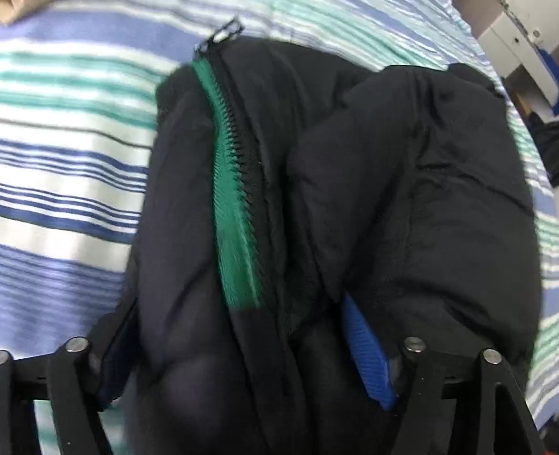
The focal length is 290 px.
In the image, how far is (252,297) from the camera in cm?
8.5

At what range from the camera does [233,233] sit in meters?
0.091

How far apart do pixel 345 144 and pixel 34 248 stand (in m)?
0.168

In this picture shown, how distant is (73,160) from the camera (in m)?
0.141

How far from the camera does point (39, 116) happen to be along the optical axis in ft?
0.449

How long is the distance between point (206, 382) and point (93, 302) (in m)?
0.093

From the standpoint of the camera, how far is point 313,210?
0.354 feet

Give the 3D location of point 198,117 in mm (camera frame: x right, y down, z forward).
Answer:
(-33, -46, 114)

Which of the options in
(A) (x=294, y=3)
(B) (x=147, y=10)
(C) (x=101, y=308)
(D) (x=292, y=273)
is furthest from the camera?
(A) (x=294, y=3)

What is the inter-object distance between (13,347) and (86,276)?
0.062 meters

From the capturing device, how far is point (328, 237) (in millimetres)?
108

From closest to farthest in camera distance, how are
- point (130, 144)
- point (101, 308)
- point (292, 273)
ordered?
point (292, 273) → point (101, 308) → point (130, 144)

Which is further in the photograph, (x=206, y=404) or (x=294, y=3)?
(x=294, y=3)

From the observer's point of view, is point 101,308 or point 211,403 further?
point 101,308

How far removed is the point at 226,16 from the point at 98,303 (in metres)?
0.291

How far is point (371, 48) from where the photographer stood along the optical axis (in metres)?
0.352

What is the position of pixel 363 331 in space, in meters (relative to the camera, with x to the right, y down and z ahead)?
(0.026, 0.031, 0.083)

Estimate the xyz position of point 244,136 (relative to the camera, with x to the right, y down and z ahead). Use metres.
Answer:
(-0.013, -0.035, 0.109)

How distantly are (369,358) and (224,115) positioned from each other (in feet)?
0.338

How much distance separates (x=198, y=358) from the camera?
0.241ft

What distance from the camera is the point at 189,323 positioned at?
0.255ft

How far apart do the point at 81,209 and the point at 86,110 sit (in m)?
0.072

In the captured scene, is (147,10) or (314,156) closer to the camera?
(314,156)
